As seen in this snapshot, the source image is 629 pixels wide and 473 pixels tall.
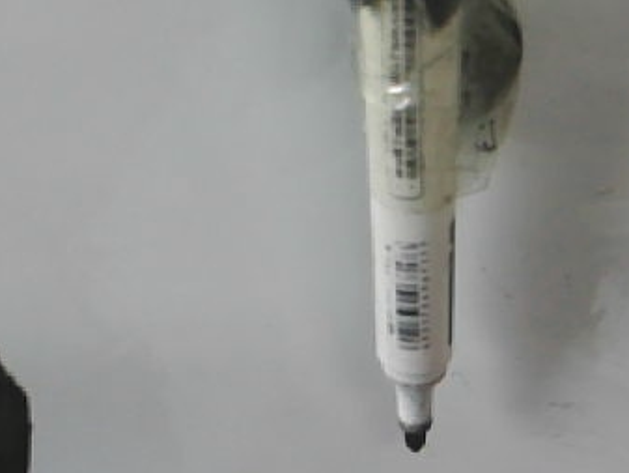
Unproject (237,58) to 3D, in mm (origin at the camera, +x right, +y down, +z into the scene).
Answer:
(-14, -33, 171)

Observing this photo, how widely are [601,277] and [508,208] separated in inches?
0.98

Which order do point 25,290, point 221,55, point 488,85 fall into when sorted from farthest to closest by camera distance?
point 25,290, point 221,55, point 488,85

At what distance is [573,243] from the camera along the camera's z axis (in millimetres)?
181

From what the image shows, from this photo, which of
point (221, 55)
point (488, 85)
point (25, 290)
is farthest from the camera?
point (25, 290)

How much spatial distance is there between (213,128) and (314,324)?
49 mm

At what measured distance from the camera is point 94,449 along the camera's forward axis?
225 mm

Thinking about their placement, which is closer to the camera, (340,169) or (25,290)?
(340,169)

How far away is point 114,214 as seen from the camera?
191 mm

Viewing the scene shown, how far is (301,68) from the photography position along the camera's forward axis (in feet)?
0.559

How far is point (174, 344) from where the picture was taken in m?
0.207

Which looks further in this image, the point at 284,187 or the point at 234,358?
the point at 234,358

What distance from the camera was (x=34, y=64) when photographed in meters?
0.177

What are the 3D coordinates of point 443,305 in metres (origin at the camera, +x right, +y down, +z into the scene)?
(0.023, 0.012, 0.164)

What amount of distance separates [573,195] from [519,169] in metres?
0.012

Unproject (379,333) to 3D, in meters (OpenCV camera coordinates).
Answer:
(0.012, 0.018, 0.172)

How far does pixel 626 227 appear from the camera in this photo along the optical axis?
0.178 meters

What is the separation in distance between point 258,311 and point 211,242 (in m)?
0.019

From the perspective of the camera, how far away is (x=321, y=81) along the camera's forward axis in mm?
171

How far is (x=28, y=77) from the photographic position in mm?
178

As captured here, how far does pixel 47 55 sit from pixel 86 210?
0.033 m

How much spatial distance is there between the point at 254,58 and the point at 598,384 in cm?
10.2

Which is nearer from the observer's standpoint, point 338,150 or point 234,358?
point 338,150
